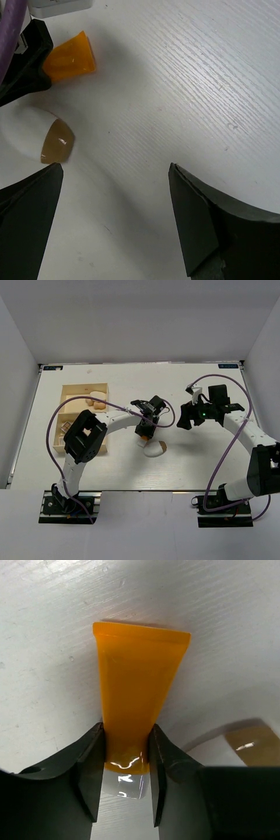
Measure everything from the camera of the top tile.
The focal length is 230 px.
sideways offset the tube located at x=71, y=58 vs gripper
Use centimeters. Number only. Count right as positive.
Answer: -5.4
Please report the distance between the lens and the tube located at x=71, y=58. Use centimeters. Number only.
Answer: 25.3
